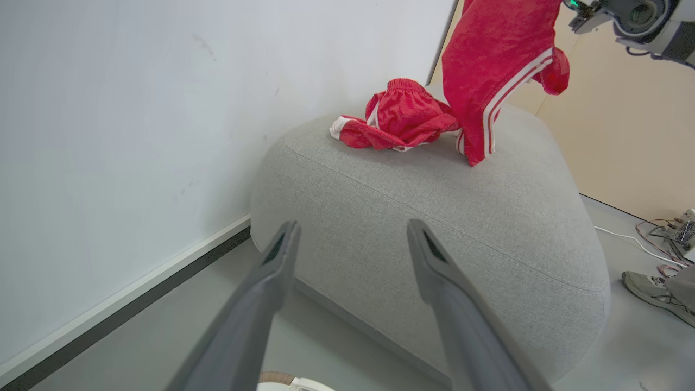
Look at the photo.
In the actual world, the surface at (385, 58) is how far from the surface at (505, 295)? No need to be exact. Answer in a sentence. A string stretched from the surface at (385, 58) to the surface at (505, 295) would measure 33 inches.
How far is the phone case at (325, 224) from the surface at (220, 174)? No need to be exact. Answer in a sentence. I don't see a phone case.
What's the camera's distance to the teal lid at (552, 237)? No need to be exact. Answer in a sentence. This photo doesn't show any teal lid.
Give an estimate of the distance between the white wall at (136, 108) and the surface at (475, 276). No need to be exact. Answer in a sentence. The distance separating the white wall at (136, 108) and the surface at (475, 276) is roughly 19 inches.
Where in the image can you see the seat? (435, 217)
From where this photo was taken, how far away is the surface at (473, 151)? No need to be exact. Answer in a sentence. The surface at (473, 151) sits 16 inches from the camera.
